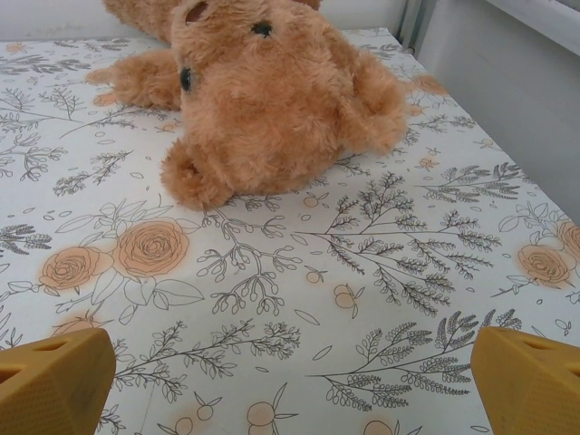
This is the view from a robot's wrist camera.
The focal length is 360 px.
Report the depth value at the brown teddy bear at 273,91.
17.5 centimeters
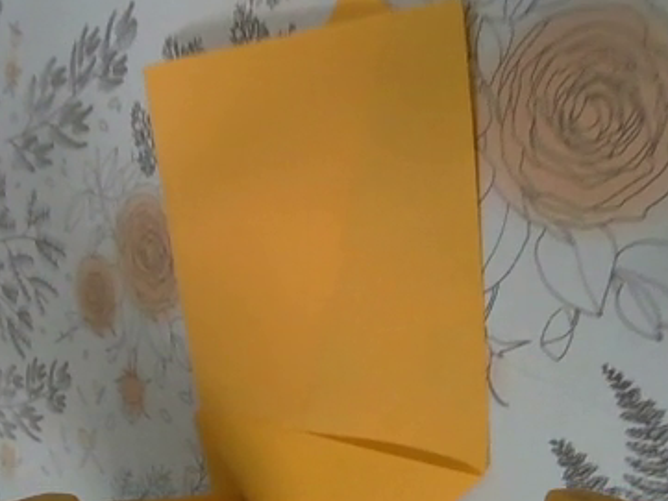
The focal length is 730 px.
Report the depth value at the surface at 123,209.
24.0 centimeters
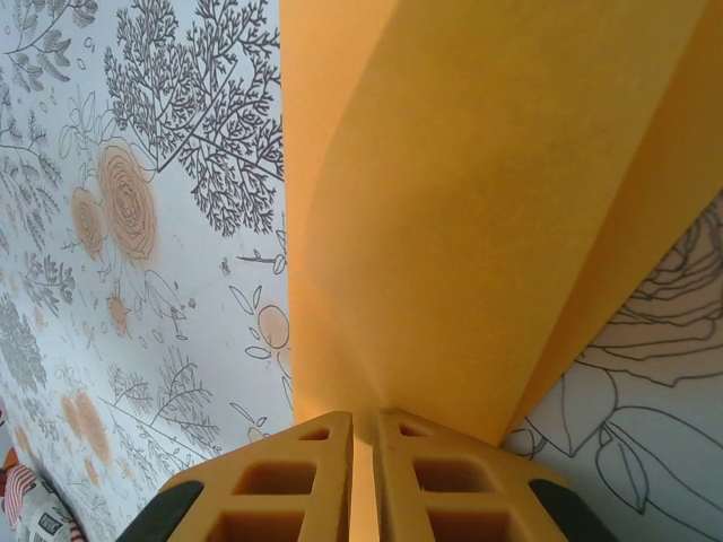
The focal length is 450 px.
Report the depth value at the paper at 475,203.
6.6 centimeters
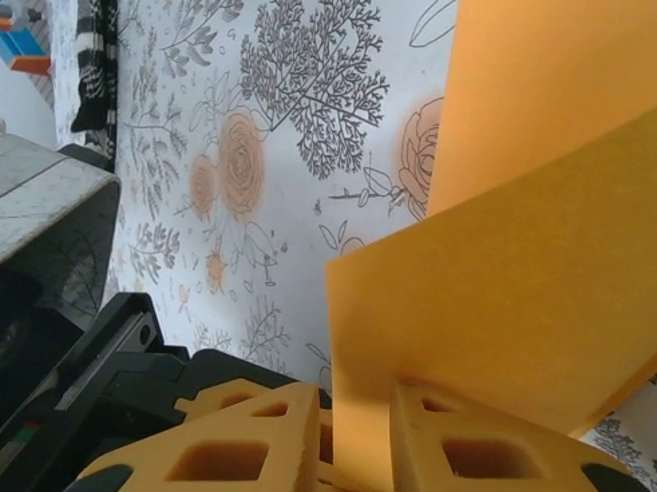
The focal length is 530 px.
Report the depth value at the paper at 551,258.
6.7 centimeters
